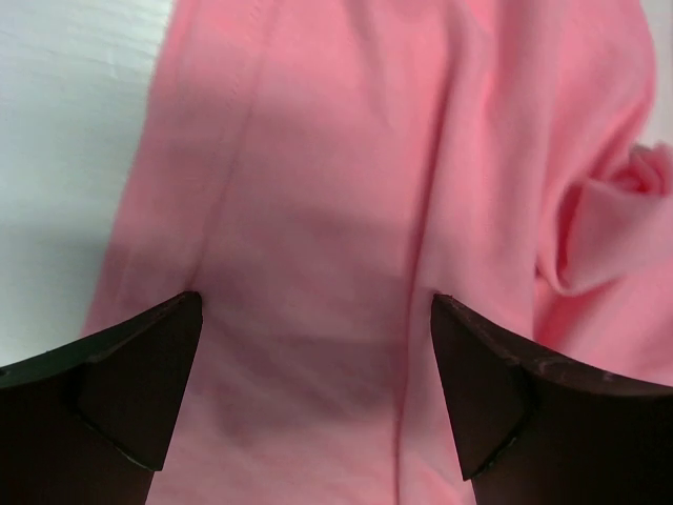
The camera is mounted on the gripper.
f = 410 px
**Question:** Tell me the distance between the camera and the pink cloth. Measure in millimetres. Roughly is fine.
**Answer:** 140 mm

